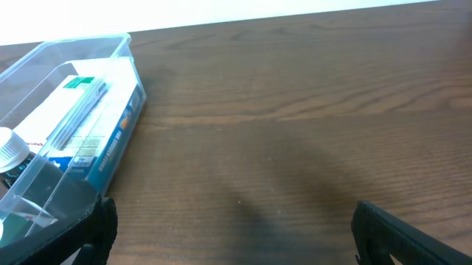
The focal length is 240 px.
### side-to-side offset of the white cap @ (13, 146) from fingertips
Report lengths in inches.
Left: 6.3in

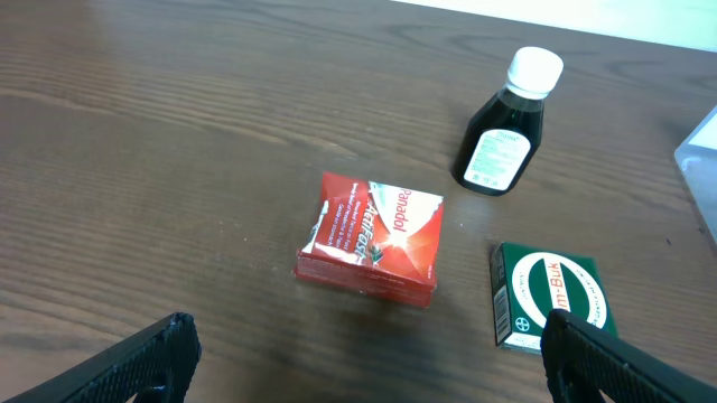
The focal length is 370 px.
### side-to-side offset of the barcode @ (501, 296) from fingertips
Report lengths in inches.
Right: 3.4in

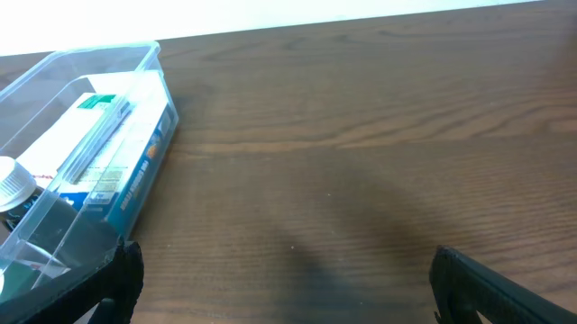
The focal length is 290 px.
### side-to-side offset of the white cap @ (16, 179) from fingertips
Report lengths in inches.
Left: 6.3in

